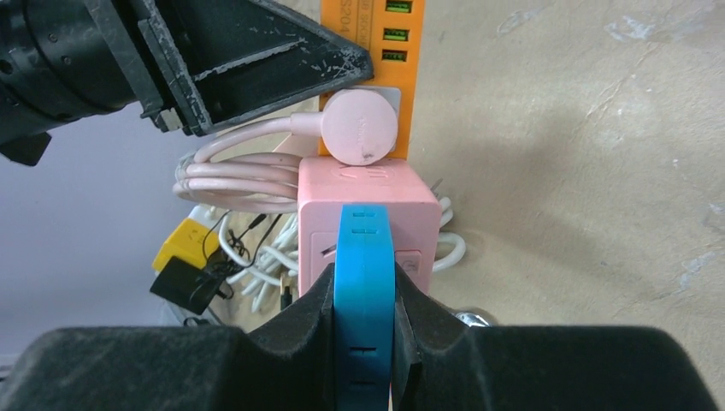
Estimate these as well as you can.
- Let me know whether pixel 376,53 is farther from the camera than 230 mm.
- nope
- Which is nearer to us in this shot, pixel 380,58 or pixel 255,314?
- pixel 380,58
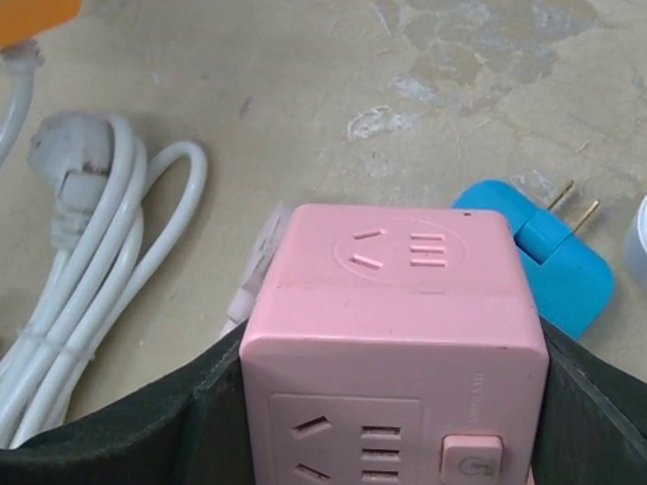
- Let me know whether pixel 124,368 is farther from the camera than 130 mm.
- yep
- Which is nearer to us in this shot, pixel 416,359 or pixel 421,25?
- pixel 416,359
